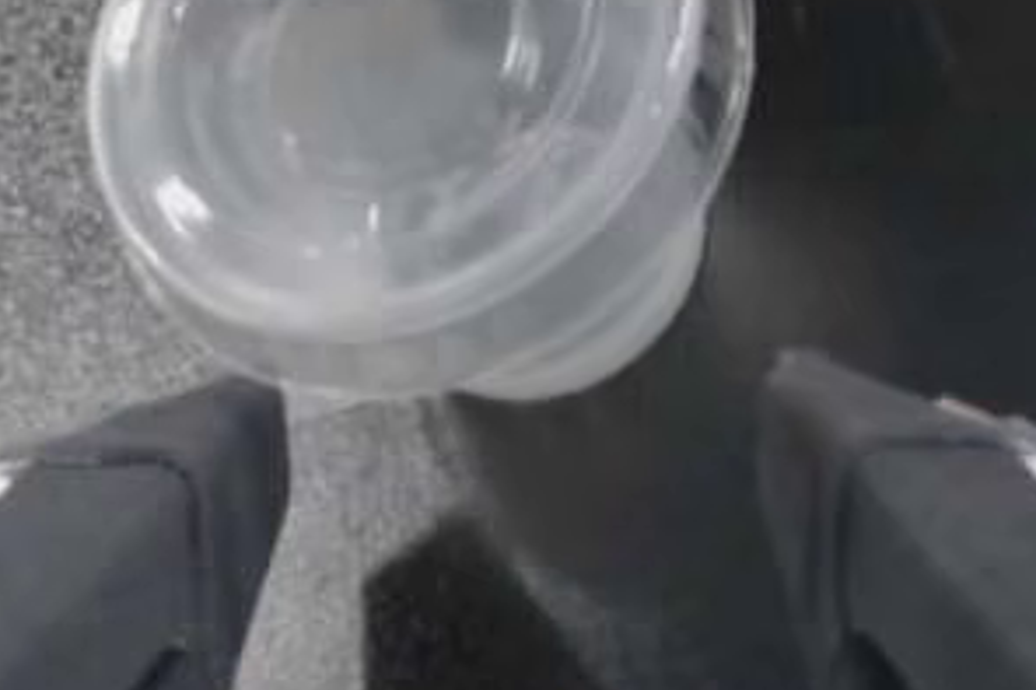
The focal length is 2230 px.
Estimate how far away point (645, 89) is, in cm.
13.1
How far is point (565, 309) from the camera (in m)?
0.135
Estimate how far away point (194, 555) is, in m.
0.108
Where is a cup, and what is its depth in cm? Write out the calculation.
Location: (418, 68)
Opposite edges: (89, 77), (750, 77)
Span in pixels = 750 - 89 = 661 px
Real span: about 4.3 cm
Depth = focal length * real span / span in pixels = 2230 * 4.3 / 661 = 14.5 cm
